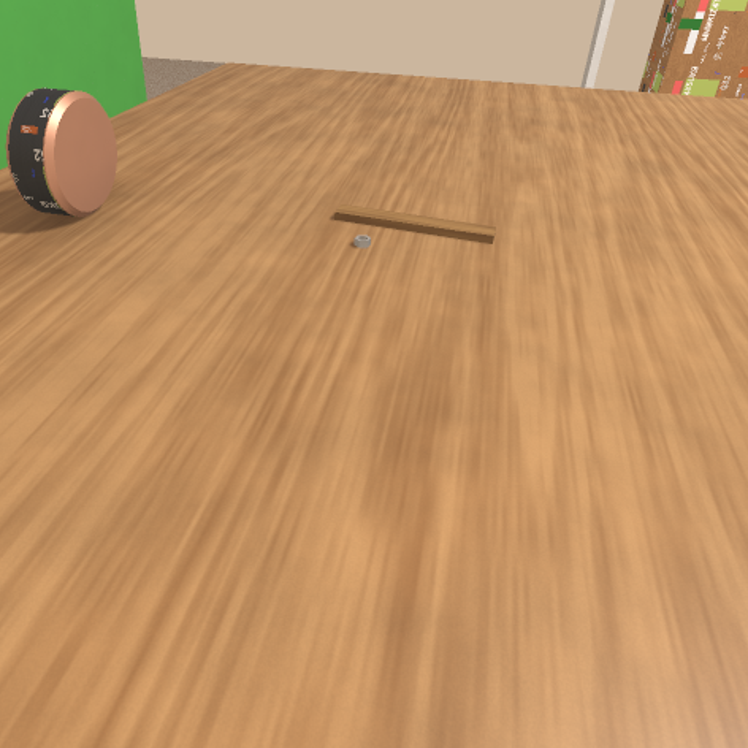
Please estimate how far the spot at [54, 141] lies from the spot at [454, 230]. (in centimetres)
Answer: approximately 26.9 centimetres
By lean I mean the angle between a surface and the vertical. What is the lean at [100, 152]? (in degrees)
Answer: approximately 0°
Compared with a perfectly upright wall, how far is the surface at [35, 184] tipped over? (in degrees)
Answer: approximately 10°
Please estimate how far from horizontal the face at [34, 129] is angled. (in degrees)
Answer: approximately 51°
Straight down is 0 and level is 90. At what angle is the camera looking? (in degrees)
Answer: approximately 53°
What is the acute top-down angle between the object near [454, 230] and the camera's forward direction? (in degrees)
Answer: approximately 78°
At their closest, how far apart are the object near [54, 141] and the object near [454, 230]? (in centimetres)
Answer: approximately 17.0 centimetres
